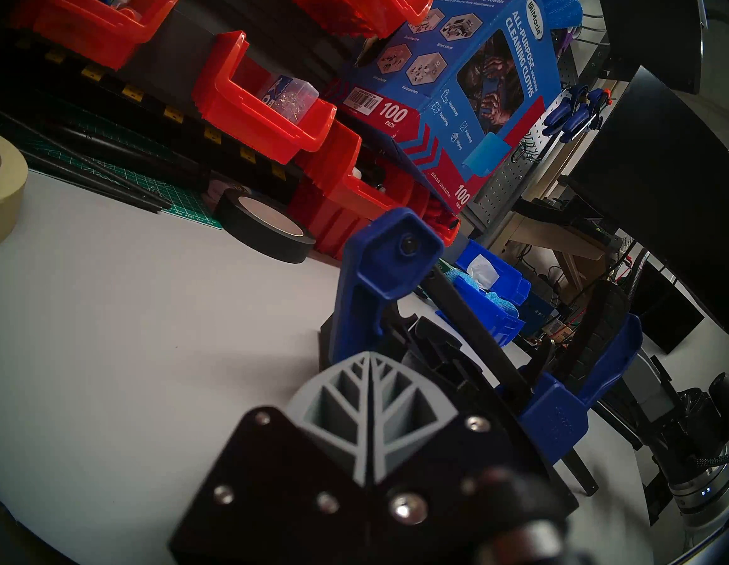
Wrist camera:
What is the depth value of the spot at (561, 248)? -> That's 39.5 inches.
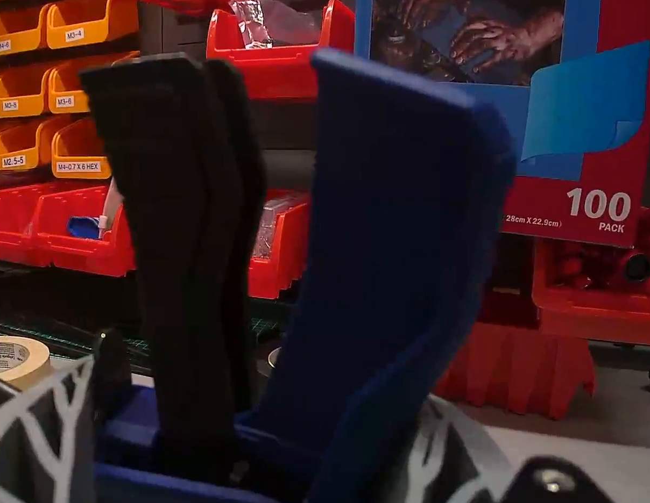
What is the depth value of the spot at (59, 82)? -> That's 22.2 inches.
